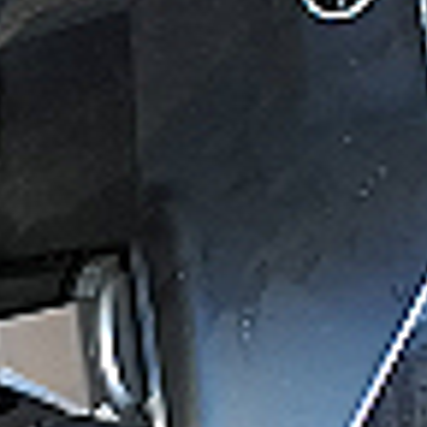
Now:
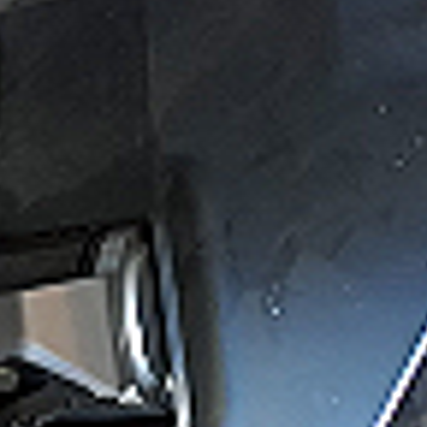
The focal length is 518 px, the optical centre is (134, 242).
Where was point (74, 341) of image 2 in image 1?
[44, 365]
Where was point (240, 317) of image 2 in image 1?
[214, 339]
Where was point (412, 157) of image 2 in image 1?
[375, 186]
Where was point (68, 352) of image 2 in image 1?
[39, 376]
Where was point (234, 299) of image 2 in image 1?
[209, 321]
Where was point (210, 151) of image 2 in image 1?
[188, 180]
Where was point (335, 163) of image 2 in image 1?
[303, 192]
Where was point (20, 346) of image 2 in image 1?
out of view
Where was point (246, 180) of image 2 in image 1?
[221, 208]
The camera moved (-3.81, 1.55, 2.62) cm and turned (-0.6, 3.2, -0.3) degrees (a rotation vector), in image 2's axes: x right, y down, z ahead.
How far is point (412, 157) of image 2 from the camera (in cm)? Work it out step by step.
In image 1: (375, 186)
Lens distortion: small
Corrected for the turn = (375, 186) rotated by (0.6, -3.2, 0.3) degrees = (341, 183)
Disparity in x = 341 - 412 = -71 px
Pixels from centre = 341 - 134 = 207 px
Depth = (focal length · move right - pixels from centre · move ahead) / disparity = (518 · (-3.81) - 207 · 2.62) / (-71) = (-1973.58 - 542.34) / (-71) = -2515.92 / (-71) = 35.4 cm
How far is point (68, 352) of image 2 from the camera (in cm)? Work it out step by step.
In image 1: (39, 376)
Lens distortion: small
Corrected for the turn = (39, 376) rotated by (0.6, -3.2, 0.3) degrees = (8, 371)
Disparity in x = 8 - 68 = -60 px
Pixels from centre = 8 - 134 = -126 px
Depth = (focal length · move right - pixels from centre · move ahead) / disparity = (518 · (-3.81) - (-126) · 2.62) / (-60) = (-1973.58 - (-330.12)) / (-60) = -1643.46 / (-60) = 27.4 cm
